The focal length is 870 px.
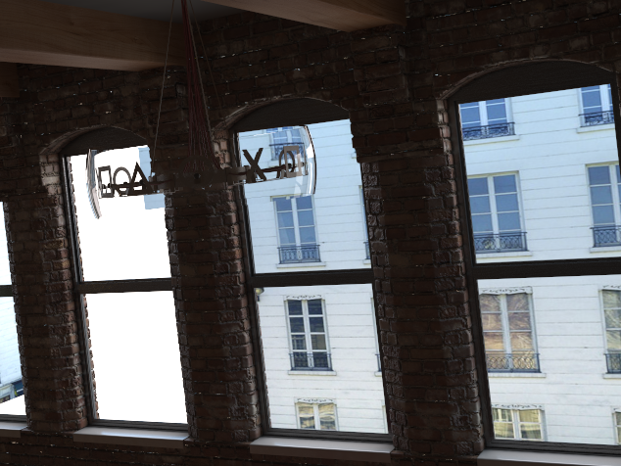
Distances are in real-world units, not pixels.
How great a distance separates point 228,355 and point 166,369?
656 millimetres

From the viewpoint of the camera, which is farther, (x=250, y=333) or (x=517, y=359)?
(x=250, y=333)

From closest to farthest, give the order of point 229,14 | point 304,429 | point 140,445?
point 229,14
point 304,429
point 140,445

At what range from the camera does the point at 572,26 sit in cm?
442

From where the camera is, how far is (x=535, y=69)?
15.5 ft

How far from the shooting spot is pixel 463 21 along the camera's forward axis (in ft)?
15.3

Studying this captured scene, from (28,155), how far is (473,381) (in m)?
3.44

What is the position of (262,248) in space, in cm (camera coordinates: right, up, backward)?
(-31, -10, -564)

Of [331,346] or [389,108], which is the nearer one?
[389,108]

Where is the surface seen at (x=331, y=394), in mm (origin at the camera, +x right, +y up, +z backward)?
(129, -1002, -5521)

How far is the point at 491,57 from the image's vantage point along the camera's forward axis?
15.2ft

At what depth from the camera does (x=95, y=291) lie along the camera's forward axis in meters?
6.25

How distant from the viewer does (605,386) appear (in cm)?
479

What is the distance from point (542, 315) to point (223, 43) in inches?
97.6

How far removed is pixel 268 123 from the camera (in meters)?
5.47

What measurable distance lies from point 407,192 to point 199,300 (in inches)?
63.4

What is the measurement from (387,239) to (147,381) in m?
2.18

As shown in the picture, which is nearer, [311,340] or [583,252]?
[583,252]

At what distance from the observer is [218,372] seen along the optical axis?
18.6 ft

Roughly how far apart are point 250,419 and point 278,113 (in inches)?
78.0

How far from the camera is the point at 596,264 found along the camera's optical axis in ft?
15.5

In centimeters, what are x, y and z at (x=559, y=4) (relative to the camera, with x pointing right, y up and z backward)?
(128, 117, -443)

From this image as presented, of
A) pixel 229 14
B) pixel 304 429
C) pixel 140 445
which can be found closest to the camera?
pixel 229 14
